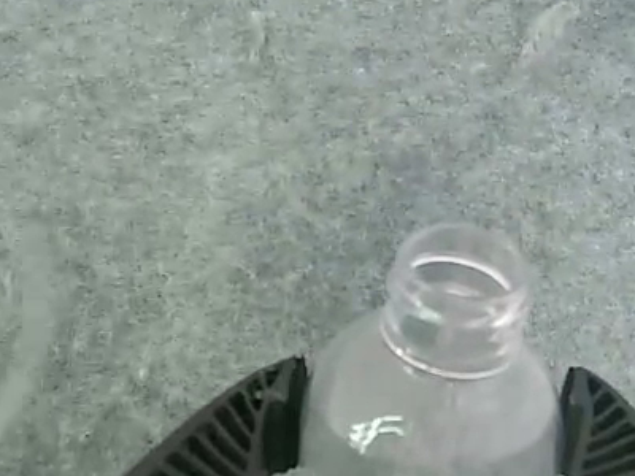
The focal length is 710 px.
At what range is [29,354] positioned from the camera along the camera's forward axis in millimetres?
262

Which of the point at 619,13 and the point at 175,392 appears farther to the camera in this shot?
the point at 619,13

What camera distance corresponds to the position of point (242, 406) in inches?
4.62

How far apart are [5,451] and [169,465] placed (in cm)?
17.6

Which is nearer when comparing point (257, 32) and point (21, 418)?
point (21, 418)

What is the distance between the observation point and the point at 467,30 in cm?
34.7

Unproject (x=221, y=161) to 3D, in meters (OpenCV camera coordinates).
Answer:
(-0.039, -0.031, 0.301)

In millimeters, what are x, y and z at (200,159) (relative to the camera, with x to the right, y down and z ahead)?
(-47, -32, 300)

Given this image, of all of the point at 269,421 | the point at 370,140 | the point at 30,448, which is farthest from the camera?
the point at 370,140

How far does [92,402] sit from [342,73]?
0.173 meters

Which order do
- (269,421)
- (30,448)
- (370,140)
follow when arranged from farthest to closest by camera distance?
(370,140) > (30,448) > (269,421)

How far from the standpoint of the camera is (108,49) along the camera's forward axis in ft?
1.041

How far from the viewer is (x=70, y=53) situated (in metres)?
0.315

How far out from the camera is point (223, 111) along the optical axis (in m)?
0.311

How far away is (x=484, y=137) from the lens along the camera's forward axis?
0.322m

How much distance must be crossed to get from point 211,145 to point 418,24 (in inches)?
4.69

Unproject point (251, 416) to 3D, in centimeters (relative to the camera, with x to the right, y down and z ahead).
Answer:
(-1.0, 2.9, 11.5)

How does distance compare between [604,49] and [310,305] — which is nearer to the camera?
[310,305]

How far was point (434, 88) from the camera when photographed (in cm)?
33.0

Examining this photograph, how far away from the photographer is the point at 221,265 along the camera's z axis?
0.282 meters

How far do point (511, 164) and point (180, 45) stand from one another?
15.5cm

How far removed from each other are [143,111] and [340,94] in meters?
0.083

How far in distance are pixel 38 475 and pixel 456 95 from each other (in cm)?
22.8
